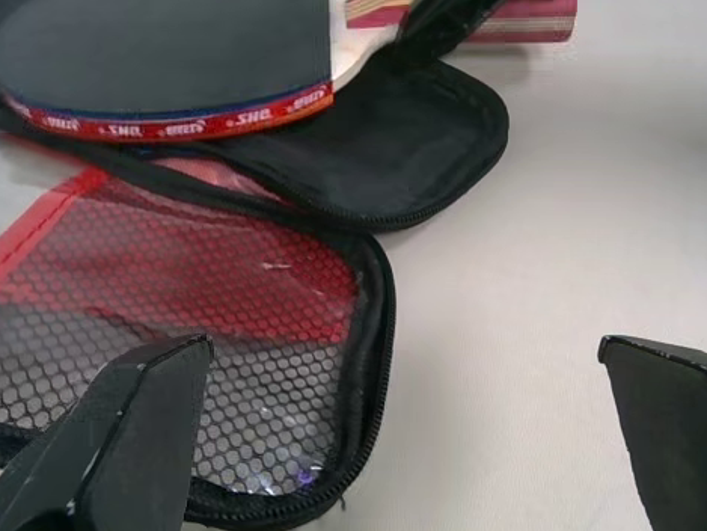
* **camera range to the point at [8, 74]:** 24 centimeters
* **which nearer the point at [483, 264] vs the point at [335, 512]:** the point at [335, 512]
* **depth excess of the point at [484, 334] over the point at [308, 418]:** 3 centimeters
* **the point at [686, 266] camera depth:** 21 centimeters
